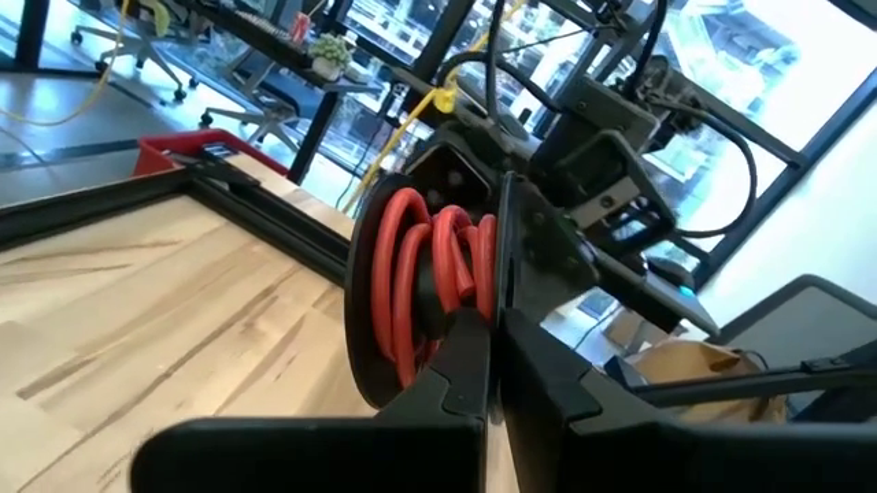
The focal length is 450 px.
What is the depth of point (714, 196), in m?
3.154
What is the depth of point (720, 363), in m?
1.236
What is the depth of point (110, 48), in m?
2.655
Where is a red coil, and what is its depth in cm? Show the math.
Location: (448, 228)
Edges: (371, 286), (492, 289)
Size in the image = sqrt((492 - 371)**2 + (289 - 286)**2) = 121 px
Physical size ~ 2.9 cm
Depth = focal length * physical size / size in the image = 450 * 2.9 / 121 = 10.8 cm
